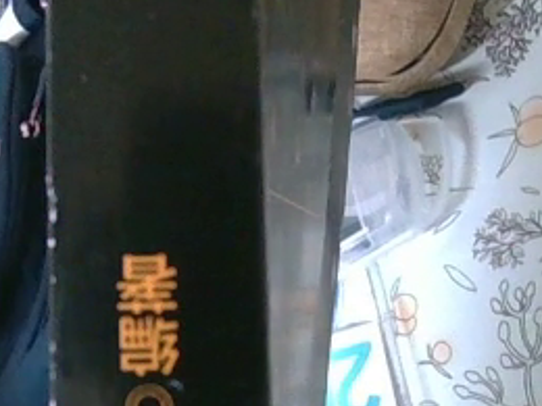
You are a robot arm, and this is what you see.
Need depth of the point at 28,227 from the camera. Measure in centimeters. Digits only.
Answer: 31.5
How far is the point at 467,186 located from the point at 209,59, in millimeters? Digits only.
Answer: 214
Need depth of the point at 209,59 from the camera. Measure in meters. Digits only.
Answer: 0.054
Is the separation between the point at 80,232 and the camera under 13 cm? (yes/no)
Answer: Yes.
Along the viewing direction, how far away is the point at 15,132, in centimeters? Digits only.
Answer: 33.7
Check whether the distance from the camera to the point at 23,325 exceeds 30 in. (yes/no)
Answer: No.
